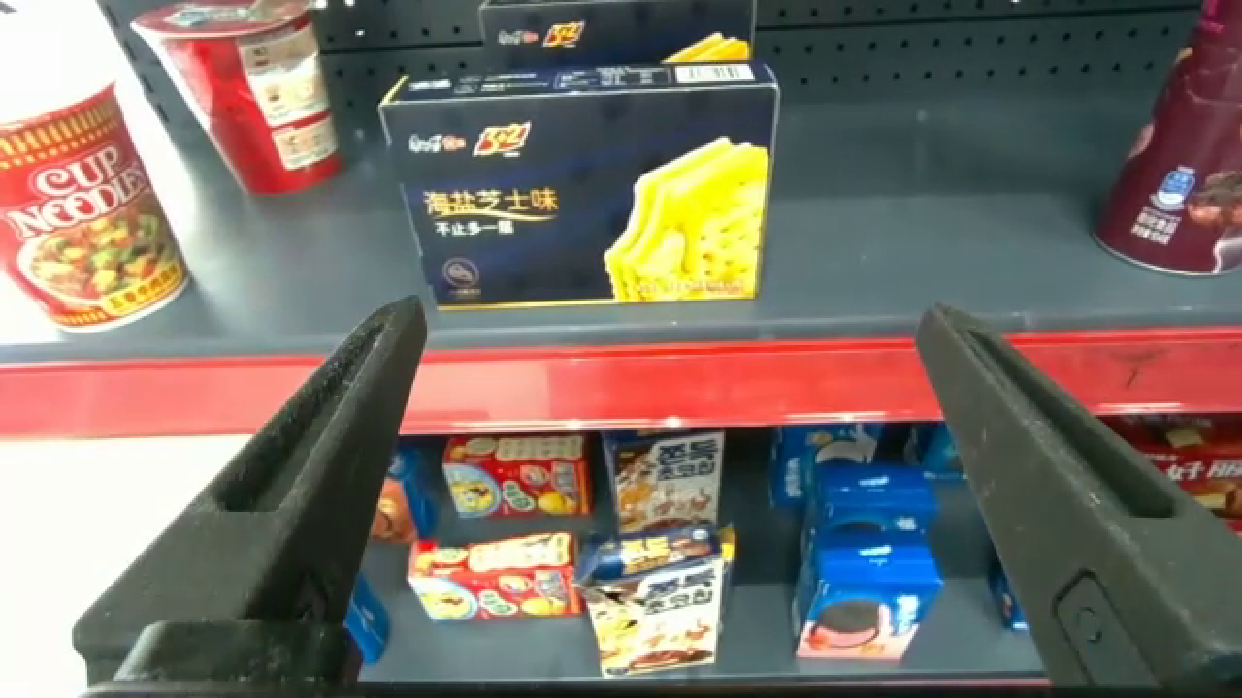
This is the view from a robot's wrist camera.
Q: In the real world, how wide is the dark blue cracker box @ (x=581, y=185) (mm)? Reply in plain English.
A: A gripper closing on the dark blue cracker box @ (x=581, y=185) needs an opening of about 104 mm.
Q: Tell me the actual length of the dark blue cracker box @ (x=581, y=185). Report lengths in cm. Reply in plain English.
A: A ruler laid along the dark blue cracker box @ (x=581, y=185) would read about 15.6 cm.
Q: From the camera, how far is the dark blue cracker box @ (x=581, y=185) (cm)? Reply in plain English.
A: In this image, the depth of the dark blue cracker box @ (x=581, y=185) is roughly 27.2 cm.
